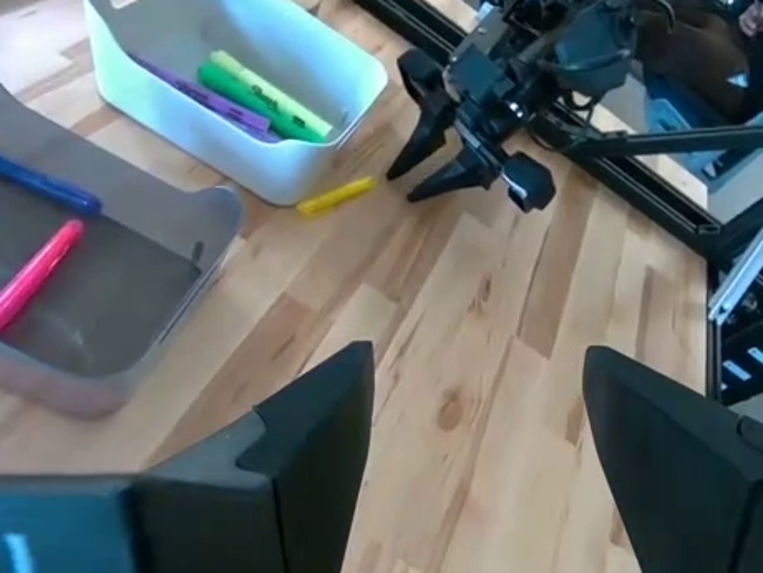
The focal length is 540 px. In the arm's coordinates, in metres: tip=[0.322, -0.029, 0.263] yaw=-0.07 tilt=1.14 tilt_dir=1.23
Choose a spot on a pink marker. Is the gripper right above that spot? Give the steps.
Pink marker: pixel (22, 278)
Where the gripper would land: below the picture
Offset right in the picture ≈ -0.152 m
Offset up in the picture ≈ 0.143 m
Picture right, in the arm's axes = (cos(yaw), sin(yaw)) = (cos(-0.07), sin(-0.07)) = (0.998, -0.070)
Picture up, in the arm's axes = (-sin(yaw), cos(yaw)) = (0.070, 0.998)
Move = offset right * picture right + offset up * picture up = -0.152 * (0.998, -0.070) + 0.143 * (0.070, 0.998) = (-0.142, 0.153) m
New position = tip + move = (0.322, -0.029) + (-0.142, 0.153) = (0.180, 0.124) m
Length of the move = sqrt((-0.142)^2 + 0.153^2) = 0.209 m
Lined up (within 0.02 m)? 0.209 >= 0.02, so no
